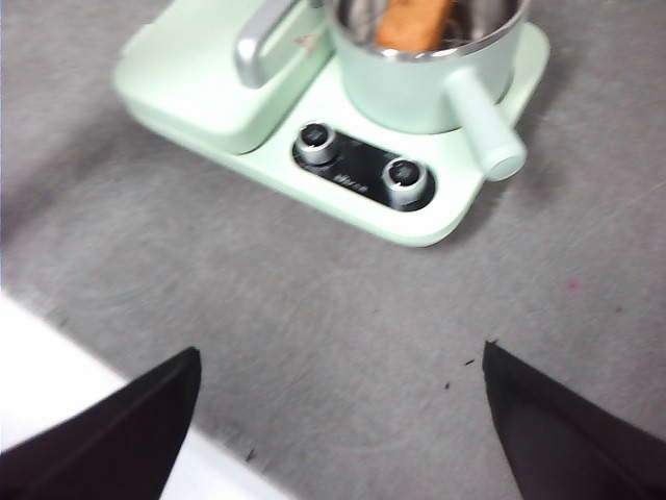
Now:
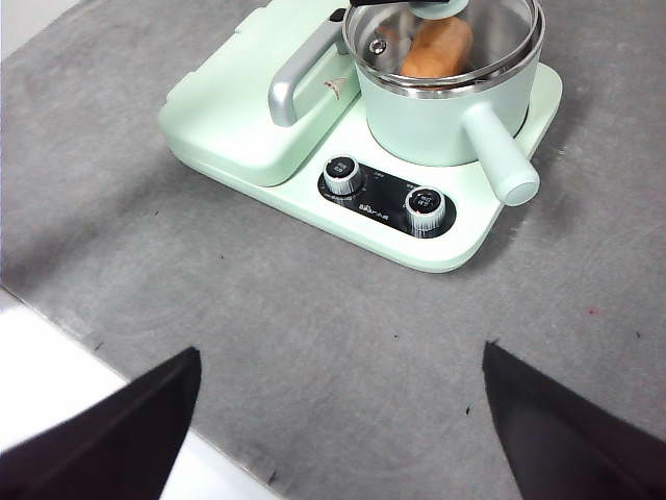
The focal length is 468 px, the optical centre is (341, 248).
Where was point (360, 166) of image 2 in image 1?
[336, 133]
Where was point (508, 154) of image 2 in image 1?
[493, 126]
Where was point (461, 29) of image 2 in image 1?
out of view
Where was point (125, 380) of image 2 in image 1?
[92, 360]
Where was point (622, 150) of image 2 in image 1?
[606, 116]
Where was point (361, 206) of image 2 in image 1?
[337, 177]
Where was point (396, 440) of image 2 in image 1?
[375, 416]
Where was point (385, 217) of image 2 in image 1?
[363, 188]
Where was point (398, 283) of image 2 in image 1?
[376, 256]
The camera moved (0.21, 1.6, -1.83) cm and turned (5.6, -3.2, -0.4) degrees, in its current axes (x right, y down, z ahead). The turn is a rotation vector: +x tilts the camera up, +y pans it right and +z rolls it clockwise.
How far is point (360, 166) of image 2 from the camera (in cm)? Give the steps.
In image 1: (336, 133)
Lens distortion: small
Corrected for the turn = (336, 133) rotated by (-5.6, 3.2, 0.4) degrees = (363, 180)
Parallax in y = 180 - 166 = 14 px
Pixels from centre = 180 - 248 = -68 px
Depth = (focal length * move down - pixels from centre * move ahead) / parallax = (468 * 1.6 - (-68) * (-1.83)) / 14 = (748.8 - 124.44) / 14 = 624.36 / 14 = 44.6 cm
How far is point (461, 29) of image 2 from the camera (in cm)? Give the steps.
In image 1: out of view, so can't triangulate
Depth: about 38.6 cm
